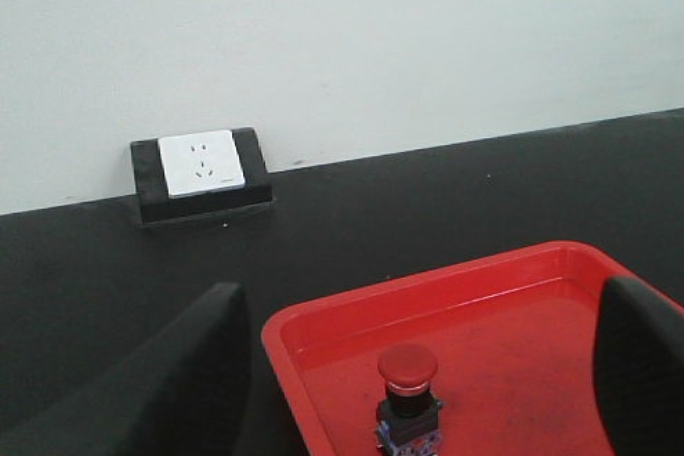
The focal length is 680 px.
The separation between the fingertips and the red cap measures 33.0 cm.
